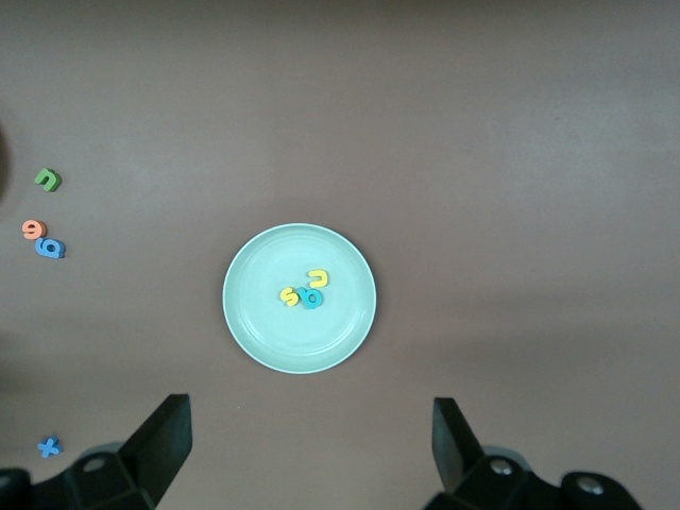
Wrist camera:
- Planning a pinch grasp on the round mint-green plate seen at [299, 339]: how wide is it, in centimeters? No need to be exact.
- 20 centimeters.
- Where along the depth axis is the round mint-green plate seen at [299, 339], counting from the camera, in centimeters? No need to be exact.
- 56 centimeters.
